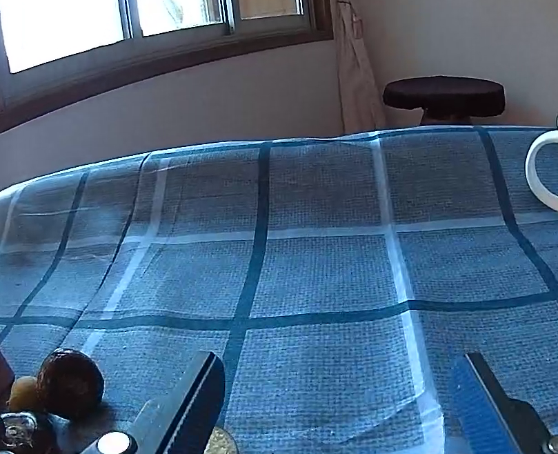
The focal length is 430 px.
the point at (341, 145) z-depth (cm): 38.7
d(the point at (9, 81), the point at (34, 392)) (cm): 120.7
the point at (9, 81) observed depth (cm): 104.1
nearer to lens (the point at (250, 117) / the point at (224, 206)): point at (224, 206)
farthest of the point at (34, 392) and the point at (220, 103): point at (220, 103)
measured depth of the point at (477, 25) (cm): 197.8
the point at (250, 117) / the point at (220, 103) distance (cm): 19.9
